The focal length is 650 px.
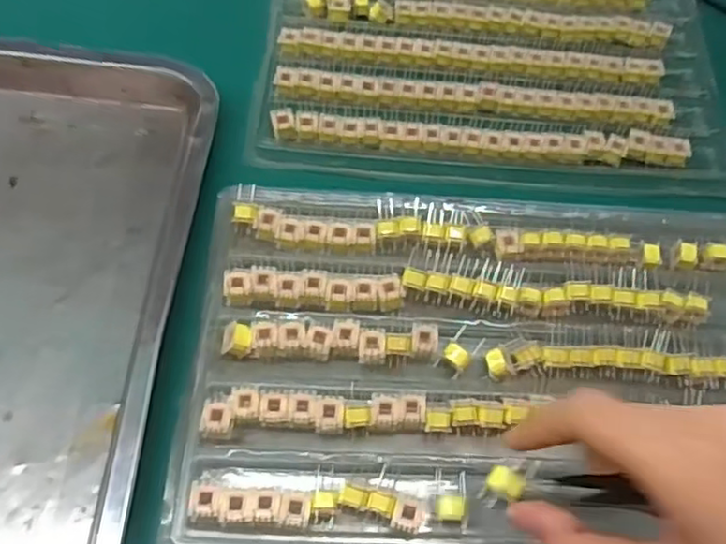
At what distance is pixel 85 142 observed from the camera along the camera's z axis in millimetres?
429

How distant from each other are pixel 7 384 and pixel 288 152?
0.21 metres

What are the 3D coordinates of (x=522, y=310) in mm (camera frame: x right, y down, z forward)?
(88, 21, 351)

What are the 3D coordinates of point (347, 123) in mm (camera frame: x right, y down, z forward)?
(-9, -94, 420)

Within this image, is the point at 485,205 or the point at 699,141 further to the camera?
the point at 699,141

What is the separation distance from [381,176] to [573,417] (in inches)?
9.46

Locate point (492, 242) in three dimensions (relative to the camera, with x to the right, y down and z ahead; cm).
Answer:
(7.5, -1.7, 37.3)

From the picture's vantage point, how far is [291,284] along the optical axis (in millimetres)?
352

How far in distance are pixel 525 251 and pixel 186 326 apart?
192mm

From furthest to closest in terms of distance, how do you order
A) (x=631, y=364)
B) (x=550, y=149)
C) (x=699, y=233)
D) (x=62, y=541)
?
(x=550, y=149) > (x=699, y=233) > (x=631, y=364) > (x=62, y=541)

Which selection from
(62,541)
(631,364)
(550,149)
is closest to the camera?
(62,541)

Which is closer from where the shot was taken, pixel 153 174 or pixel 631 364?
pixel 631 364

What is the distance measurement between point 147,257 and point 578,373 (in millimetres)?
251

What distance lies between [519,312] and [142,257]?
0.714 feet

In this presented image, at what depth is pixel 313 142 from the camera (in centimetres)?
42.7

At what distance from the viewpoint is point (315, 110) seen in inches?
16.52

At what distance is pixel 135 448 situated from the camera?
0.30m

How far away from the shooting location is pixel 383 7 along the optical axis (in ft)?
1.57

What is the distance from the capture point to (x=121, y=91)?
0.44 meters

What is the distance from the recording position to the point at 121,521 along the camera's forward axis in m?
0.29

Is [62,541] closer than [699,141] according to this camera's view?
Yes

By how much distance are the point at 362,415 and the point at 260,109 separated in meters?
0.22

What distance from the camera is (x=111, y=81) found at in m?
0.44
